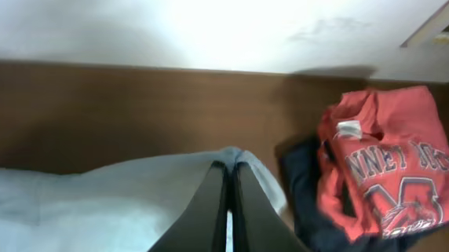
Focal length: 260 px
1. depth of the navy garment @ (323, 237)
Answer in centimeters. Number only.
43.6
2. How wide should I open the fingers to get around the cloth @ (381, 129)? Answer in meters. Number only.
0.216
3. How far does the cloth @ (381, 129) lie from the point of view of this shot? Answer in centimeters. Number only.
42.1
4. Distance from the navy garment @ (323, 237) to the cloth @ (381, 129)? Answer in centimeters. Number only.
20.8
